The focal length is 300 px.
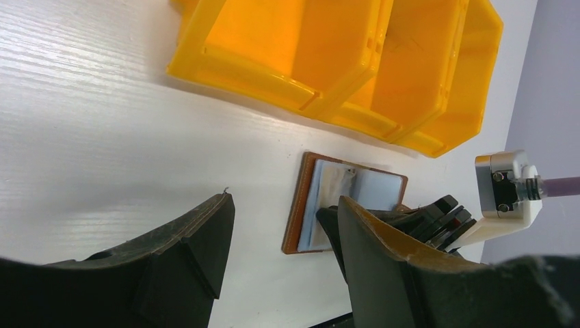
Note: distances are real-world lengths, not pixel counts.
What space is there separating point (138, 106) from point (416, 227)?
0.691 ft

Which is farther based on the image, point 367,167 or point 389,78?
point 367,167

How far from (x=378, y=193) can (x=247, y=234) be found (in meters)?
0.18

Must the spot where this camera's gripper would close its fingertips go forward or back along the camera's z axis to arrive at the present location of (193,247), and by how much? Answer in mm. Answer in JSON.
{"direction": "back", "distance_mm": 56}

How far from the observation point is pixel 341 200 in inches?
5.41

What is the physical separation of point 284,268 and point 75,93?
22.8 centimetres

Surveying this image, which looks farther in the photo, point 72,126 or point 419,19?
point 419,19

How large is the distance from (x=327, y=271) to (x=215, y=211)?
26.2 cm

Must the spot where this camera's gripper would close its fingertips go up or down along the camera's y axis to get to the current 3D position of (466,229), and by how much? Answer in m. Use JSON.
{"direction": "down", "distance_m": 0.027}

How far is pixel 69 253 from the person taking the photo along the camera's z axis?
0.18 metres

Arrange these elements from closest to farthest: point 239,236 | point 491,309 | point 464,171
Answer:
point 491,309, point 239,236, point 464,171

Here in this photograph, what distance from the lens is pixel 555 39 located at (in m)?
0.67

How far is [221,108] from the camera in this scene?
0.754 feet

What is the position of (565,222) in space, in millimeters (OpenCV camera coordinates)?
(586, 119, 633)

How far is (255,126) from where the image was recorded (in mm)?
252

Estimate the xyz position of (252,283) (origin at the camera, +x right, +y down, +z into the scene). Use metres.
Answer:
(-0.039, 0.109, 0.278)

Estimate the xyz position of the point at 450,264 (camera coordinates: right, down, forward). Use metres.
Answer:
(0.033, 0.020, 0.062)

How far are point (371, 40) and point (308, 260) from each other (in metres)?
0.23

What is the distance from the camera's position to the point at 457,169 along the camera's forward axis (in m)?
0.54

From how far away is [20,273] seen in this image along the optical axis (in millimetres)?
40

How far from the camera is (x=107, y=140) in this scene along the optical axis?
184 mm

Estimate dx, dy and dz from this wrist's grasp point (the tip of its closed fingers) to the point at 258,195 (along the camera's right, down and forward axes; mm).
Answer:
(-27, 8, 116)

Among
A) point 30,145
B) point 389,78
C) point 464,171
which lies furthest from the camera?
point 464,171

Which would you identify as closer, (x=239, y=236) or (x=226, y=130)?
(x=226, y=130)

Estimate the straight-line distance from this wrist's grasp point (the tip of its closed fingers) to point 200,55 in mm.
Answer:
96

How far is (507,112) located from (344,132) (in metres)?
0.56

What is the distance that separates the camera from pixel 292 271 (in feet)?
1.01
